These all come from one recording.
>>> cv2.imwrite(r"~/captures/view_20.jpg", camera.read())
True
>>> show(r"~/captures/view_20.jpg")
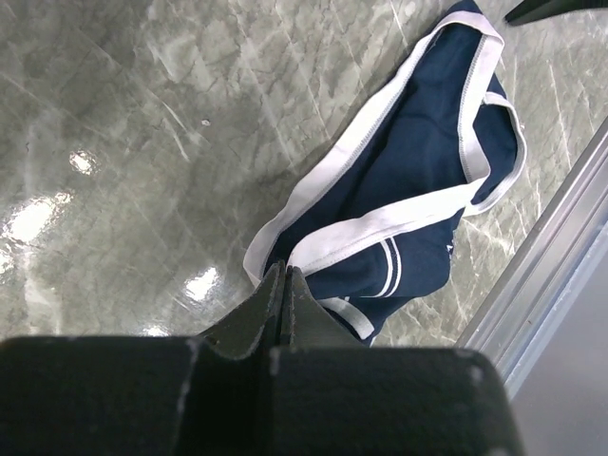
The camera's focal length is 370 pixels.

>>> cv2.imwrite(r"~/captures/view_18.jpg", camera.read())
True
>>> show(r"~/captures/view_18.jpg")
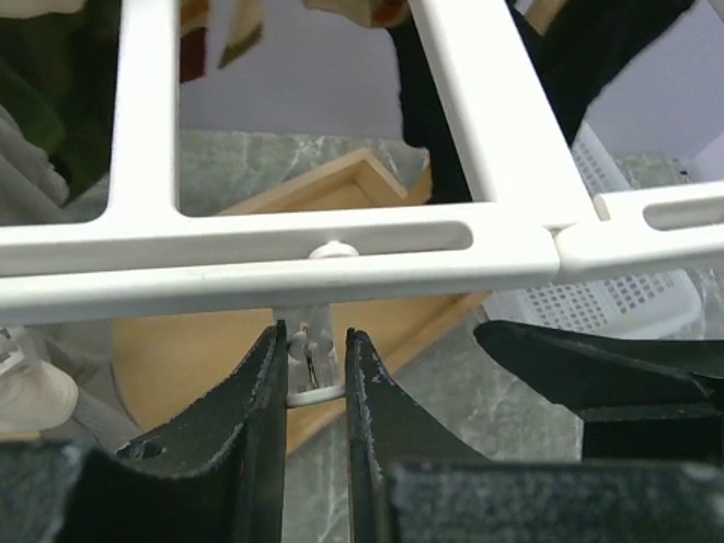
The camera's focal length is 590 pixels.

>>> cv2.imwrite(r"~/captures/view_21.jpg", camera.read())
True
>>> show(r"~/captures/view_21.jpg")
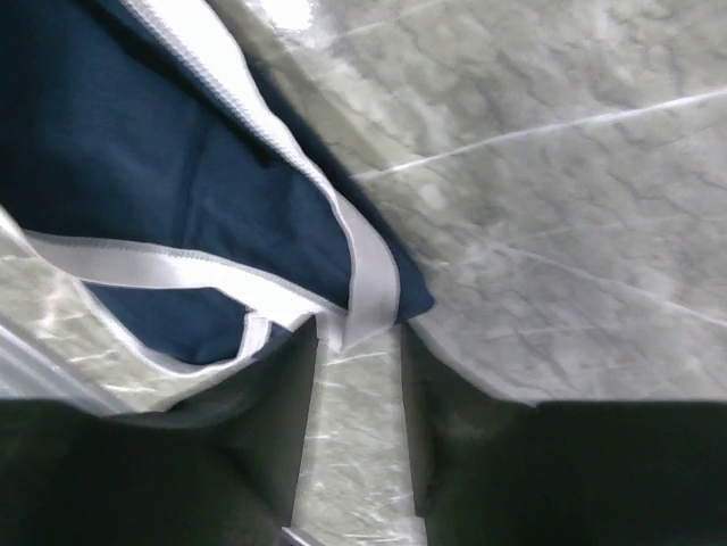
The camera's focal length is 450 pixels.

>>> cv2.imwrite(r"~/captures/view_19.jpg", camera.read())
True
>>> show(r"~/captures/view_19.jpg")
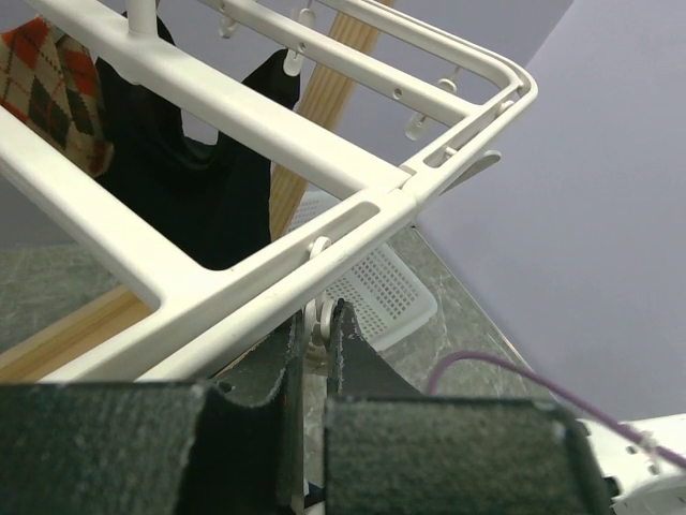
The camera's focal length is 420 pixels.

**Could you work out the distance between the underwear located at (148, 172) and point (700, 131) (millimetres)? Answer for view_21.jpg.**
154 mm.

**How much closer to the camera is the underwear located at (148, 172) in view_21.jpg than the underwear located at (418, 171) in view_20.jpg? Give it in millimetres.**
97 mm.

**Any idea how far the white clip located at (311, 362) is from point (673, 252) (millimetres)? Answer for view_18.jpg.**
86 mm.

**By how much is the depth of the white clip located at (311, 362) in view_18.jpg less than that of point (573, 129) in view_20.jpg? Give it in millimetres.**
174 mm.

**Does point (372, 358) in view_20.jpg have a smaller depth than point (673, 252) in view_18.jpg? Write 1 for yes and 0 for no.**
1

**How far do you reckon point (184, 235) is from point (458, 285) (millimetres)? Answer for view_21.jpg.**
95 mm.

